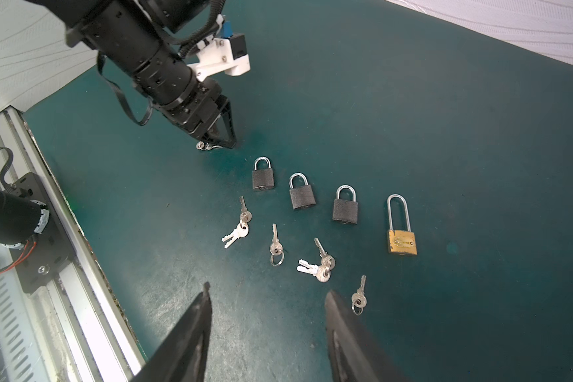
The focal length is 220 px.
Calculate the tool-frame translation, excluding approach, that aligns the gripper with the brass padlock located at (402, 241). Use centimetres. It's 16.3 cm to the right and 9.8 cm down in the gripper's frame.
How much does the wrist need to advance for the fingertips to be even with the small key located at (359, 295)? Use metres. 0.111 m from the fingertips.
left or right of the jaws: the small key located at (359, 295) Pretty sure it's right.
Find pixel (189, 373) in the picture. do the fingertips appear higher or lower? The fingertips are higher in the picture.
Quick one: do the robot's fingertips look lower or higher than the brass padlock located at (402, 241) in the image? The robot's fingertips are lower in the image.
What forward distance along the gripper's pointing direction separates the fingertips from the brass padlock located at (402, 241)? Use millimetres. 144 mm ahead.
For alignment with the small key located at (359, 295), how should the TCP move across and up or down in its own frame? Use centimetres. Aligning the claw with the small key located at (359, 295) in the gripper's frame takes 10.8 cm to the right and 14.4 cm down.
